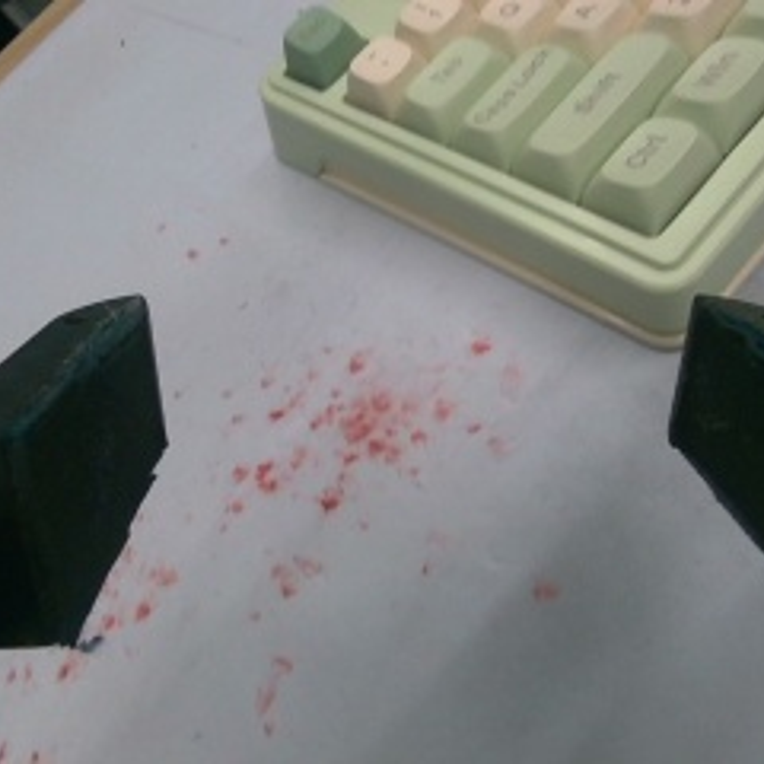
With the gripper opened to 4.3 centimeters, will the Ctrl key at (x=660, y=167) fit between the fingers?
A: Yes B: No

A: Yes

